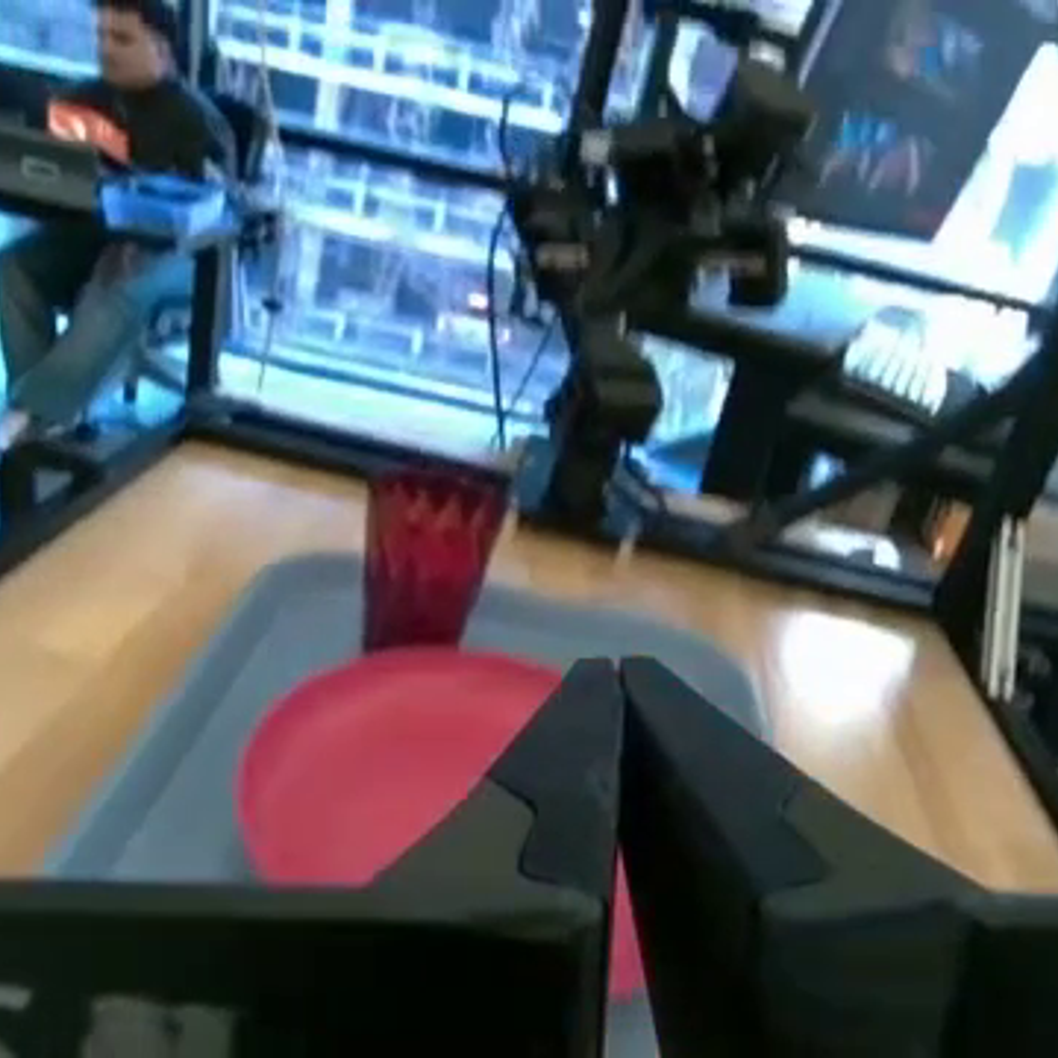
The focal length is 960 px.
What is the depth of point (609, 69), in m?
1.258
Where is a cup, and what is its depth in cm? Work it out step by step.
Location: (439, 509)
Edges: (365, 557), (485, 564)
Apparent size = sqrt((485 - 365)**2 + (564 - 557)**2) = 120 px
Physical size ~ 7.6 cm
Depth = focal length * physical size / apparent size = 960 * 7.6 / 120 = 60.8 cm
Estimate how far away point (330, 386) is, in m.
3.372
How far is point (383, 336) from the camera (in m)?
3.540
